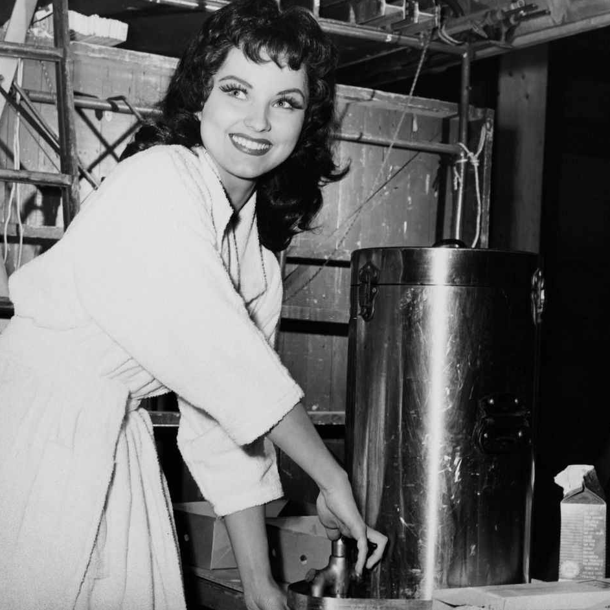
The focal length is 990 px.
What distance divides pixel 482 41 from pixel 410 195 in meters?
1.12

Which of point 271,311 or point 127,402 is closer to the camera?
point 127,402

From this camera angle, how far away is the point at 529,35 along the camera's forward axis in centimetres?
383

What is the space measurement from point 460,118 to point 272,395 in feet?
10.6

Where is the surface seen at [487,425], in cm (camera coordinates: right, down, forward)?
(39, 25, 210)

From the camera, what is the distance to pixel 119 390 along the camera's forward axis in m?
1.79

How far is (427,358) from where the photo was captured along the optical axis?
6.89 feet

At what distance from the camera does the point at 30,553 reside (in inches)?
66.6

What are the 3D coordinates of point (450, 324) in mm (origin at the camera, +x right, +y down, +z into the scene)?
(305, 41, 2087)

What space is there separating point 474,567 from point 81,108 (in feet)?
9.34

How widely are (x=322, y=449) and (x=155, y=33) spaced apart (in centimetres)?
327

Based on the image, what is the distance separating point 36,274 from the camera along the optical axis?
176 cm

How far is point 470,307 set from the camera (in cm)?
209

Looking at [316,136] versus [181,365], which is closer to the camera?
[181,365]

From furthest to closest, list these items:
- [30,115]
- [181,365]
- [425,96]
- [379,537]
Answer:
[425,96] → [30,115] → [379,537] → [181,365]

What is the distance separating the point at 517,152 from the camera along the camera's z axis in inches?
204

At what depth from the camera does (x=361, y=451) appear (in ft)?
7.27

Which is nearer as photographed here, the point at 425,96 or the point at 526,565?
the point at 526,565

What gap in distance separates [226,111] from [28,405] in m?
0.64

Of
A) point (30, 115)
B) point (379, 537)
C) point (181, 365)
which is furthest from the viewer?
point (30, 115)

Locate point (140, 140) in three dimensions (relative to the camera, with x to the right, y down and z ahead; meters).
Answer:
(-0.34, -0.34, 2.03)

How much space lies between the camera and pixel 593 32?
6.91 m

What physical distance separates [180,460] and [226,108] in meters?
3.00
